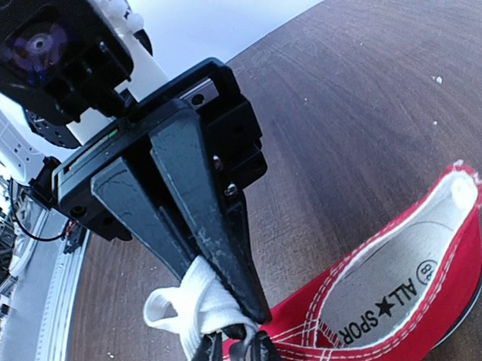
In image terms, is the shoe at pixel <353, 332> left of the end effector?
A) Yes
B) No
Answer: B
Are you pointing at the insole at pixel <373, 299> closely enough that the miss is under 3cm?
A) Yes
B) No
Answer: B
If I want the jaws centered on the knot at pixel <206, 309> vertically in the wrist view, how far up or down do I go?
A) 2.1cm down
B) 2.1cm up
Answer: B
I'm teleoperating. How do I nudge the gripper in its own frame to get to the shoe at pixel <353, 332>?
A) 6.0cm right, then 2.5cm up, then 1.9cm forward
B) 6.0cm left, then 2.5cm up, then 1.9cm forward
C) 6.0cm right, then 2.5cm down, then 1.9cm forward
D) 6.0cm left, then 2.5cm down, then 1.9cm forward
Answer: C
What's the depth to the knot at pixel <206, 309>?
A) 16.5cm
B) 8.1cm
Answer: B
